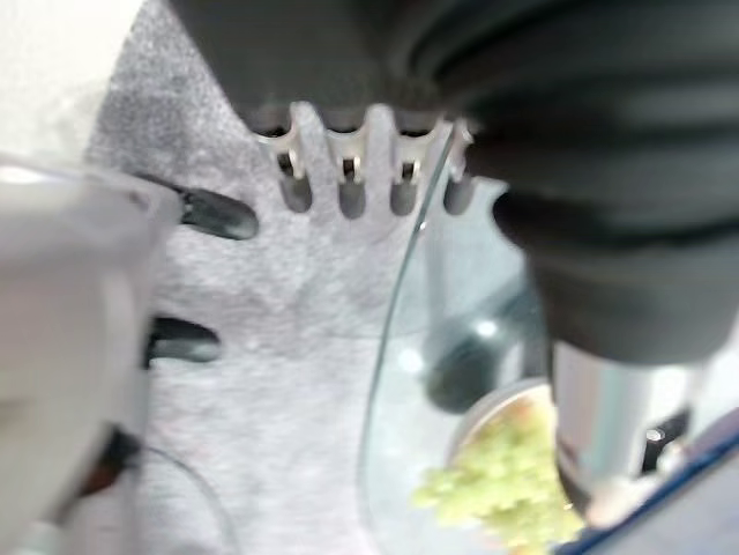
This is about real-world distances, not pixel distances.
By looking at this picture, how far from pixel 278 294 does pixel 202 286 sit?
0.424 feet

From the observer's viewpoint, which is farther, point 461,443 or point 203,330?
point 203,330

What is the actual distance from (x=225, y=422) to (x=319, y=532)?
1.372 ft

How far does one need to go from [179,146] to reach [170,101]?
2.40 inches

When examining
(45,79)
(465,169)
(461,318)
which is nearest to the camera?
(465,169)

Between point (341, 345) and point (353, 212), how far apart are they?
0.597m

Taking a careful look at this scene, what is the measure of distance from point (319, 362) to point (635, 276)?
74.4 centimetres

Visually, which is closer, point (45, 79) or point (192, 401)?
point (45, 79)

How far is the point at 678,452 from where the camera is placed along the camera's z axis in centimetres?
6.7

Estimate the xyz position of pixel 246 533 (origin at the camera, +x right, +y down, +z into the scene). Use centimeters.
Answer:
(-30.6, 54.4, 84.3)

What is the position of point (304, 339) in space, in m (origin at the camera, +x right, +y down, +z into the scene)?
(-0.150, 0.082, 0.731)

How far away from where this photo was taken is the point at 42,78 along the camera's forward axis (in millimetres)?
478

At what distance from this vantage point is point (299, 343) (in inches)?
28.76

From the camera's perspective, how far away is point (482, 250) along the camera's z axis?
345 mm

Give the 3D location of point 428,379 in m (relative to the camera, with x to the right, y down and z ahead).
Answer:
(0.052, 0.083, 0.369)

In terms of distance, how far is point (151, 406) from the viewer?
2.203 feet

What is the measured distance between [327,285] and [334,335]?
0.375 feet

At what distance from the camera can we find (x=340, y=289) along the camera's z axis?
723 mm

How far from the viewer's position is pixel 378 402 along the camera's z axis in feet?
1.178

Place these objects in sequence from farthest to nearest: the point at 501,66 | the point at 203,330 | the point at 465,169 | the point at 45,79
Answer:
the point at 203,330, the point at 45,79, the point at 465,169, the point at 501,66

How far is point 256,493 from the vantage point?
81.3 cm

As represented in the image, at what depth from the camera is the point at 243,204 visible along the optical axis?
60.6 cm

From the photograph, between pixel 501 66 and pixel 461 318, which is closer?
pixel 501 66
